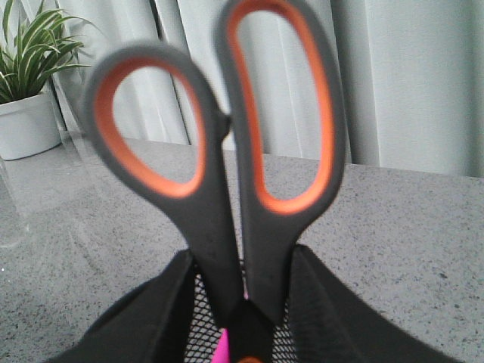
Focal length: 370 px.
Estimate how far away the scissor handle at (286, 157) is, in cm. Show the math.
Physical size ~ 2.9 cm
Edge pixels: (238, 164), (344, 150)
Size in the image = sqrt((344 - 238)**2 + (164 - 150)**2) = 107 px
Distance from the camera = focal length * physical size / size in the image = 370 * 2.9 / 107 = 10.0 cm
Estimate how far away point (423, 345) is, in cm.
6.5
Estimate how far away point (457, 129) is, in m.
0.402
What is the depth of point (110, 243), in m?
0.408
